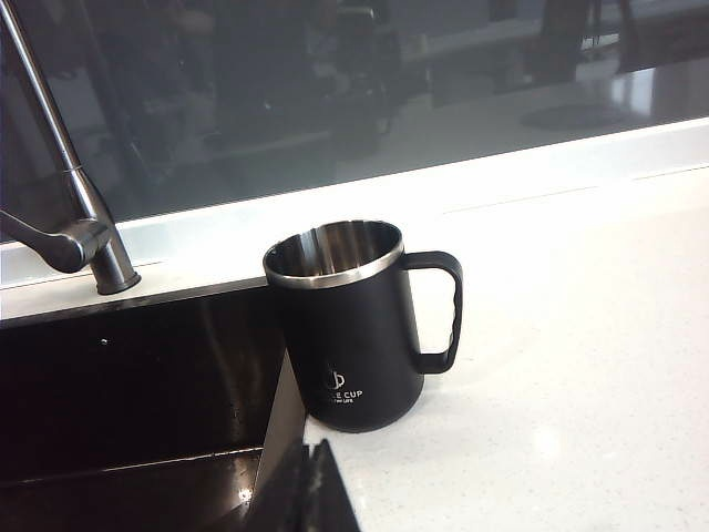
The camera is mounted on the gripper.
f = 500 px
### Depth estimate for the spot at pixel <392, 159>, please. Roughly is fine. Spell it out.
twenty-four inches

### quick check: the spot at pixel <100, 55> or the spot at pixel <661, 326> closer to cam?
the spot at pixel <661, 326>

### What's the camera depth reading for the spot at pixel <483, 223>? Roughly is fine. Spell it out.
twenty-three inches

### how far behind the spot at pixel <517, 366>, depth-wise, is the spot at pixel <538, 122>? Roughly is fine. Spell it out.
eleven inches

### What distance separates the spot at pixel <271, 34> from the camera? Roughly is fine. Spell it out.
twenty-two inches

